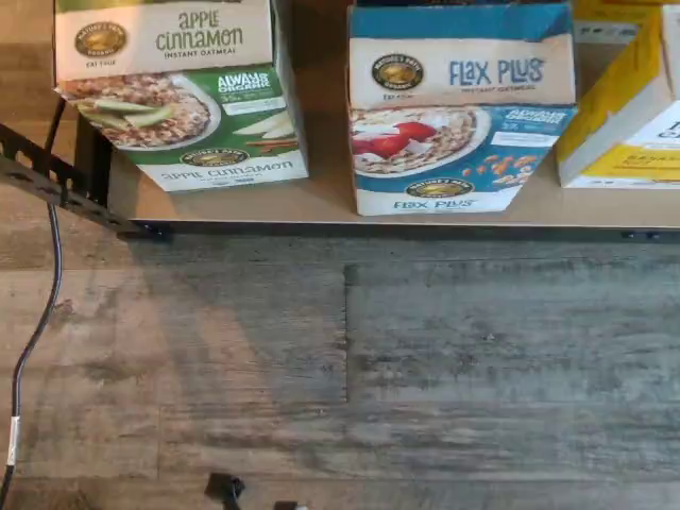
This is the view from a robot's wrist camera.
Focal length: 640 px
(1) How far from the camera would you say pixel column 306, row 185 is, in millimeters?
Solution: roughly 552 mm
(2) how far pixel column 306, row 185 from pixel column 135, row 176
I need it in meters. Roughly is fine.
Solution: roughly 0.15 m
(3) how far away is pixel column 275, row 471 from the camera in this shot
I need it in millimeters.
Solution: roughly 600 mm
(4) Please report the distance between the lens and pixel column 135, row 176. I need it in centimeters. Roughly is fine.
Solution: roughly 56 cm
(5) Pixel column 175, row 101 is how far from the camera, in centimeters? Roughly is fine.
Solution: roughly 38 cm
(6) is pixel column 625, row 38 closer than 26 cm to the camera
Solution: no
